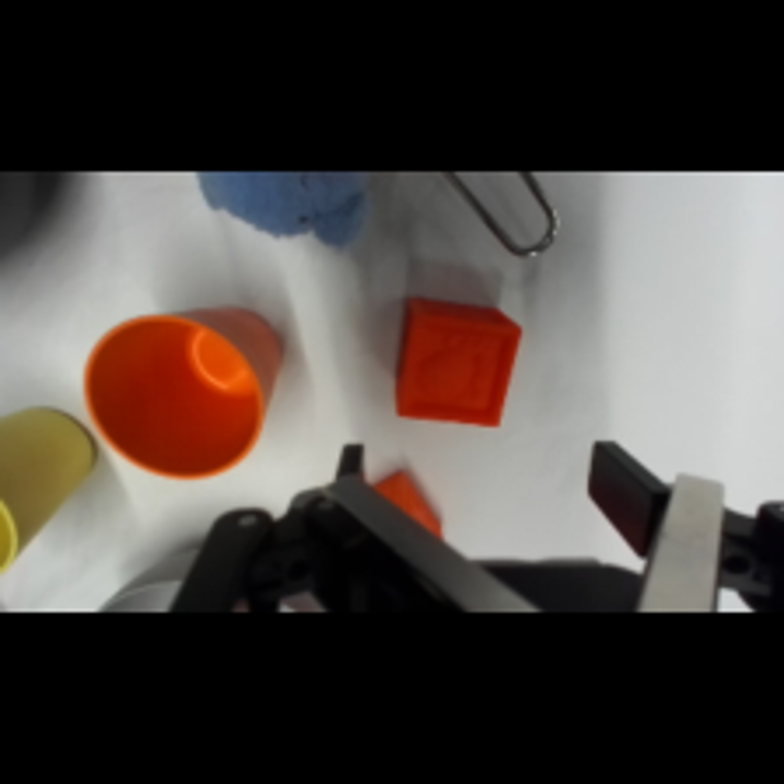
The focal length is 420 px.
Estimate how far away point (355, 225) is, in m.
0.164
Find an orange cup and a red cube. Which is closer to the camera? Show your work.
Orange cup: pixel (176, 393), depth ≈ 23.7 cm
Red cube: pixel (460, 362), depth ≈ 21.2 cm
Compare the depths: 21.2 < 23.7
Closer: red cube
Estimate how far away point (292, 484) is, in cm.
28.8
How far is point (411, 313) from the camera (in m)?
0.217
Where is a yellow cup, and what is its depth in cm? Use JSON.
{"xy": [36, 467], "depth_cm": 23.0}
